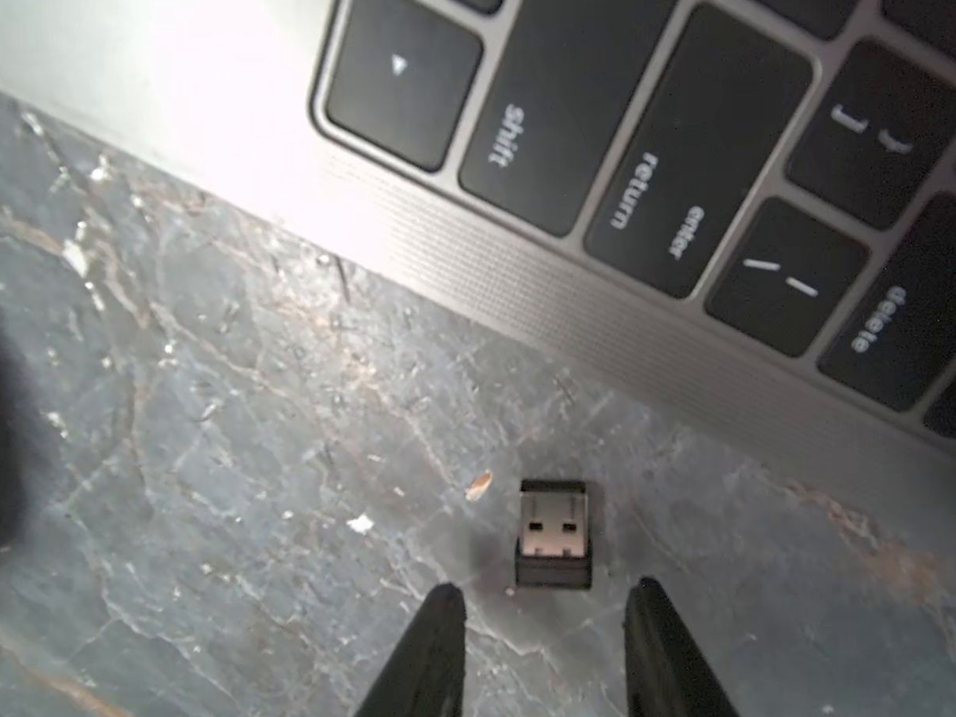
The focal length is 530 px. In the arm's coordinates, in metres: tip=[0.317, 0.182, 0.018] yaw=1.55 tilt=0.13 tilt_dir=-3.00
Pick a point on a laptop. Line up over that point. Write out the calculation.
Laptop: at (193, 33)
Spot straight below the gripper: (548, 585)
Gap right in the image ≈ -0.050 m
Gap up in the image ≈ 0.091 m
Image right, in the arm's axes = (cos(yaw), sin(yaw)) = (cos(1.55), sin(1.55)) = (0.021, 1.000)
Image up, in the arm's axes = (-sin(yaw), cos(yaw)) = (-1.000, 0.021)
Move = gap right × image right + gap up × image up = -0.050 × (0.021, 1.000) + 0.091 × (-1.000, 0.021) = (-0.092, -0.048) m
Target = tip + move = (0.317, 0.182) + (-0.092, -0.048) = (0.225, 0.134) m
Distance to move = √((-0.092)² + (-0.048)²) = 0.104 m
Lined up to begin with (within 0.02 m)? 0.104 ≥ 0.02, so no
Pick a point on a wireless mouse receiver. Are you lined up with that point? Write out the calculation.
Wireless mouse receiver: at (554, 535)
Spot straight below the gripper: (548, 585)
Gap right in the image ≈ 0.001 m
Gap up in the image ≈ 0.015 m
Image right, in the arm's axes = (cos(yaw), sin(yaw)) = (cos(1.55), sin(1.55)) = (0.021, 1.000)
Image up, in the arm's axes = (-sin(yaw), cos(yaw)) = (-1.000, 0.021)
Move = gap right × image right + gap up × image up = 0.001 × (0.021, 1.000) + 0.015 × (-1.000, 0.021) = (-0.015, 0.001) m
Target = tip + move = (0.317, 0.182) + (-0.015, 0.001) = (0.302, 0.183) m
Distance to move = √((-0.015)² + 0.001²) = 0.015 m
Lined up (within 0.02 m)? 0.015 < 0.02, so yes
